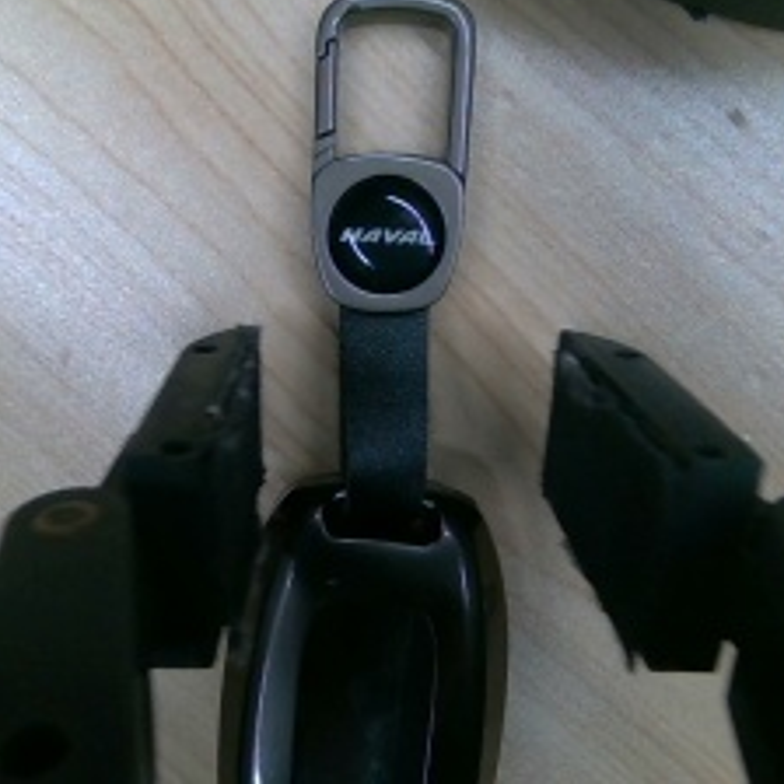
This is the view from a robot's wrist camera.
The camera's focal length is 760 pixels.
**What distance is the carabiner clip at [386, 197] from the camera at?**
~4 inches

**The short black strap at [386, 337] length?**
~1 inch

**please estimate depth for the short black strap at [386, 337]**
~4 inches

